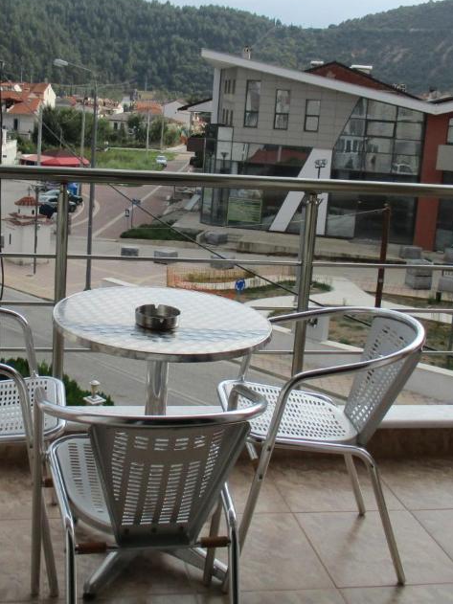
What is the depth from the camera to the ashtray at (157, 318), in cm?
189.1
